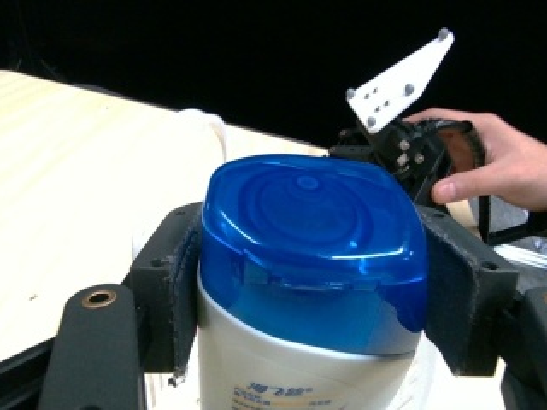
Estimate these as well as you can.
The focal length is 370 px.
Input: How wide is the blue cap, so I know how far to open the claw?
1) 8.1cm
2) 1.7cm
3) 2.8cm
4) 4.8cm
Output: 4)
